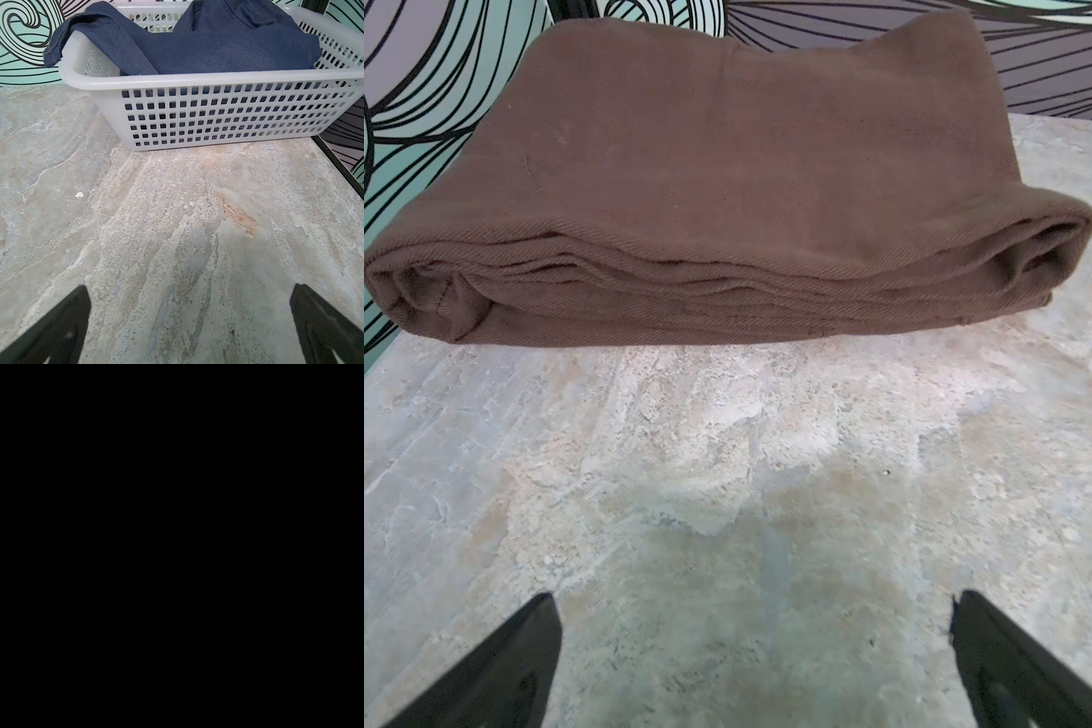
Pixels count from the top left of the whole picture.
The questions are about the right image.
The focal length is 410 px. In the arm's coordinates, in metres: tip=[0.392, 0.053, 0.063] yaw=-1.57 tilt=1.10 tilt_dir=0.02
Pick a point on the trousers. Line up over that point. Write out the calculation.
Trousers: pixel (717, 188)
Going straight down, the gripper lands at: (758, 637)
Error right in the image ≈ -0.021 m
Error up in the image ≈ 0.205 m
Image right, in the arm's axes = (cos(yaw), sin(yaw)) = (cos(-1.57), sin(-1.57)) = (0.001, -1.000)
Image up, in the arm's axes = (-sin(yaw), cos(yaw)) = (1.000, 0.001)
Move = error right * image right + error up * image up = -0.021 * (0.001, -1.000) + 0.205 * (1.000, 0.001) = (0.205, 0.021) m
Goal = tip + move = (0.392, 0.053) + (0.205, 0.021) = (0.597, 0.074) m
Distance to move = sqrt(0.205^2 + 0.021^2) = 0.206 m
Lined up before moving (within 0.02 m)? 0.206 >= 0.02, so no
